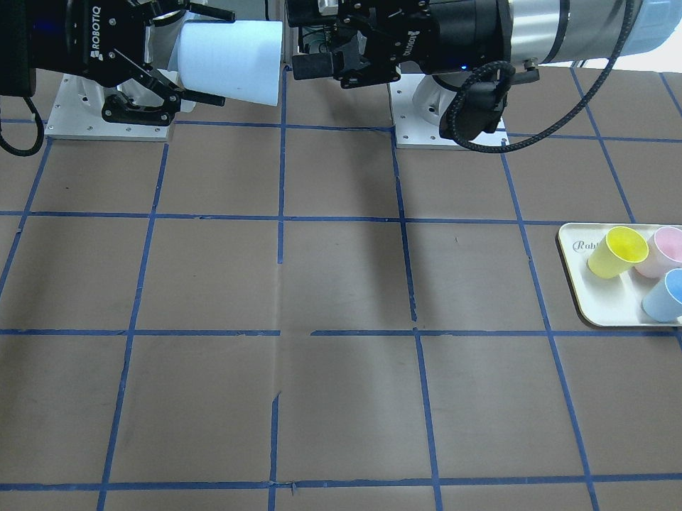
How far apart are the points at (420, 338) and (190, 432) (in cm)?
40.8
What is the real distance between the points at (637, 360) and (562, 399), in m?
0.17
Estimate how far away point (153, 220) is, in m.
0.95
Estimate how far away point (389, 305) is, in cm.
88.5
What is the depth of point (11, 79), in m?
0.35
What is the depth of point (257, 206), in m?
0.98
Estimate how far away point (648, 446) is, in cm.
78.4
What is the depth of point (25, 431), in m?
0.76
